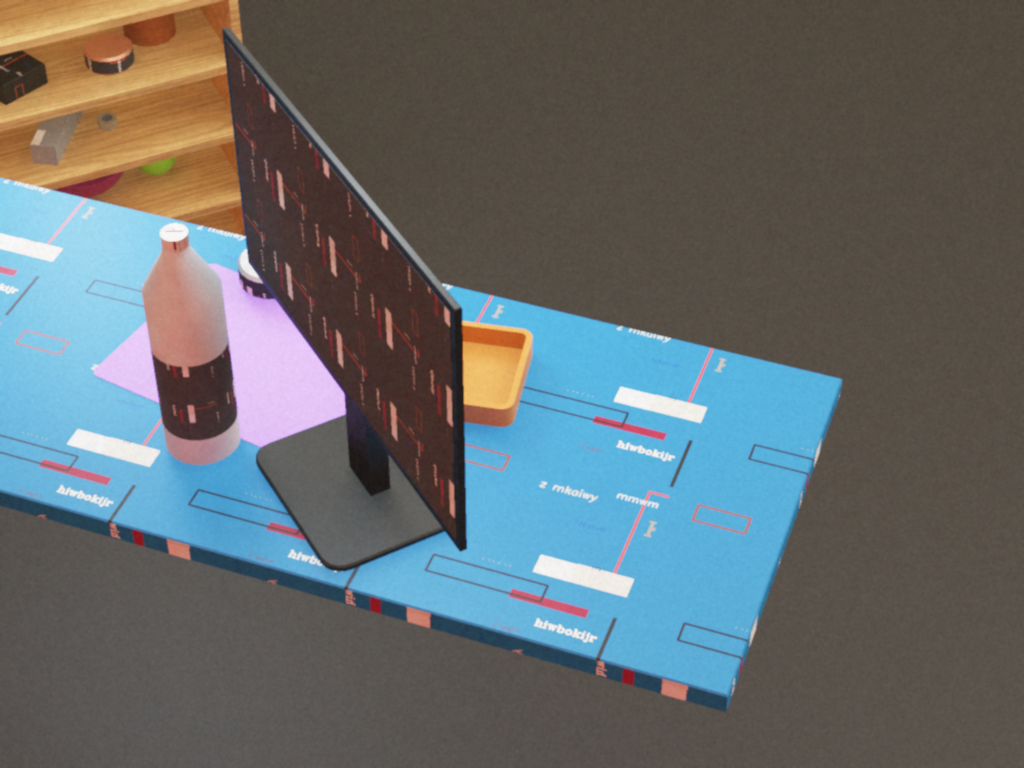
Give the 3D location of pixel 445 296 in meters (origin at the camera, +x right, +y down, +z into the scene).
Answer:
(-0.061, -0.080, 1.875)

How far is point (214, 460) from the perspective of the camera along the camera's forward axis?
238.2 cm

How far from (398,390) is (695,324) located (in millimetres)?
1724

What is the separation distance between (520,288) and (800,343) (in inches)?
20.78

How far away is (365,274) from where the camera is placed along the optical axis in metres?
2.05

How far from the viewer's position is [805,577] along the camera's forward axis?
3293 mm

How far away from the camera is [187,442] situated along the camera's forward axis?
2358 millimetres

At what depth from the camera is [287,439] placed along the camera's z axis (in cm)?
239.8

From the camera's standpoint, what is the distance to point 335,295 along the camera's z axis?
2.16 meters

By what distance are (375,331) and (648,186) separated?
2029mm

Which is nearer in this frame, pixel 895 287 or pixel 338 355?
pixel 338 355

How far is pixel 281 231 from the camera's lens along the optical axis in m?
2.25

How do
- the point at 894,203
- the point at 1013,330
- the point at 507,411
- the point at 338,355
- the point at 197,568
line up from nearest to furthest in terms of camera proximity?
1. the point at 338,355
2. the point at 507,411
3. the point at 197,568
4. the point at 1013,330
5. the point at 894,203

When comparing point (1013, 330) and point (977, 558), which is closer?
point (977, 558)

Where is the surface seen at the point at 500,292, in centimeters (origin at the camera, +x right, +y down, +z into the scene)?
(-2.1, -17.0, 380.5)

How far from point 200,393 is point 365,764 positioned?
3.001ft

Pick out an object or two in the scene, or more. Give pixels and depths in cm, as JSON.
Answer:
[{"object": "bottle", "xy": [190, 352], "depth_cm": 226.2}]

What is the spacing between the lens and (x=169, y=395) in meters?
2.31
